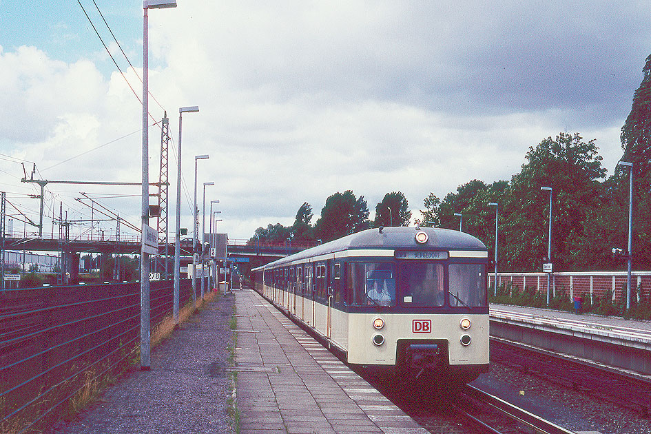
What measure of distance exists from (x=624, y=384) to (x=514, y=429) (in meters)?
6.27

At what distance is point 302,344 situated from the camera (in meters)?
20.1

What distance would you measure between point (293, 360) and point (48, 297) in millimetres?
8002

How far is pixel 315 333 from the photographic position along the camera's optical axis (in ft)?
63.5

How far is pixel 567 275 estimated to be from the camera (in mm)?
43000

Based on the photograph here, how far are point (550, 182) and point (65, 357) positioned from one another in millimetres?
59683

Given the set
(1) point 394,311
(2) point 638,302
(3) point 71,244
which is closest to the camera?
(1) point 394,311

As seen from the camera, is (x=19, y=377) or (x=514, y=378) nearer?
(x=19, y=377)

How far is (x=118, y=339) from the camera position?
13156mm

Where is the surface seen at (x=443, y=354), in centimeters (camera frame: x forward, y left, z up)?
(1228, -187, -219)

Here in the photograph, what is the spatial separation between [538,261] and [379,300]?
5388 centimetres

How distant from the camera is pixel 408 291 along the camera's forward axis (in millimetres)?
12555

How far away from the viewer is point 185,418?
8.83 metres

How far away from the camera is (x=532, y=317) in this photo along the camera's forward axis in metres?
31.0

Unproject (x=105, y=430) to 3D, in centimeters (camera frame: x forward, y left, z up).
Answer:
(802, 228, -222)

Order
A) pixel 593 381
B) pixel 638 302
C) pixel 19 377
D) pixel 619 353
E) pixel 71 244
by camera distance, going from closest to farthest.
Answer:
pixel 19 377 < pixel 593 381 < pixel 619 353 < pixel 638 302 < pixel 71 244

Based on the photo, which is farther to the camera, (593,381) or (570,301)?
(570,301)

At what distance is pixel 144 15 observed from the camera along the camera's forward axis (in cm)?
1412

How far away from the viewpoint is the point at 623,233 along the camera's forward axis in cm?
4625

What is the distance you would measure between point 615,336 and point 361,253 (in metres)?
8.82

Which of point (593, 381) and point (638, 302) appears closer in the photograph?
point (593, 381)

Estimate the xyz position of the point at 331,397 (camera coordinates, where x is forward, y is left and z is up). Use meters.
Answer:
(10.88, -0.09, -2.54)

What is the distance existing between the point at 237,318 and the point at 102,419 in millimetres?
22758
